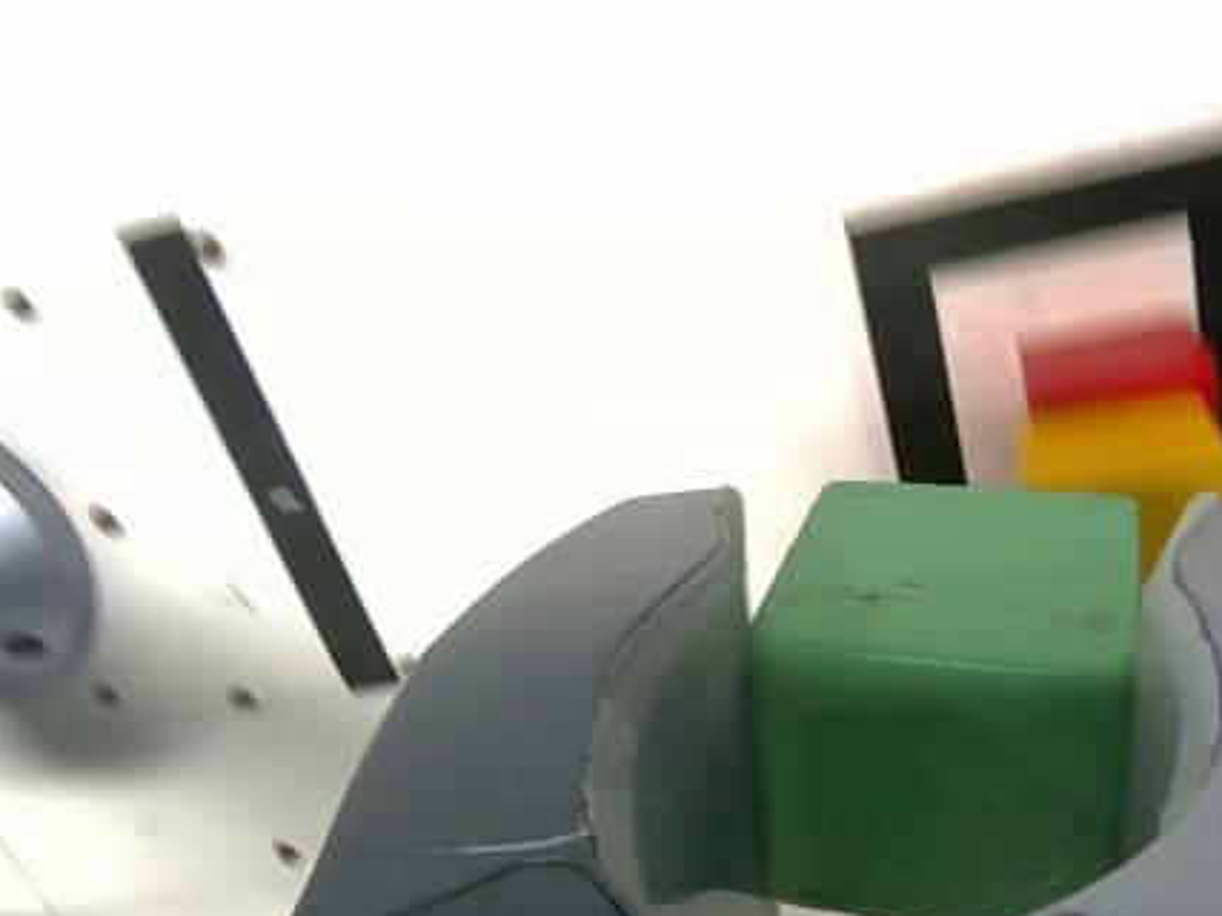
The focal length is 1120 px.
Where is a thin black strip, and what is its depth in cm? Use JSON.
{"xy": [161, 250], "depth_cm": 29.9}
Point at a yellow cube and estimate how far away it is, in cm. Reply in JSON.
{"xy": [1154, 450], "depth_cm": 22.5}
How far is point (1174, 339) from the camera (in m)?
0.257
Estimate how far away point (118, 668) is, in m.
0.373
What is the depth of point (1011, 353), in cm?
28.3
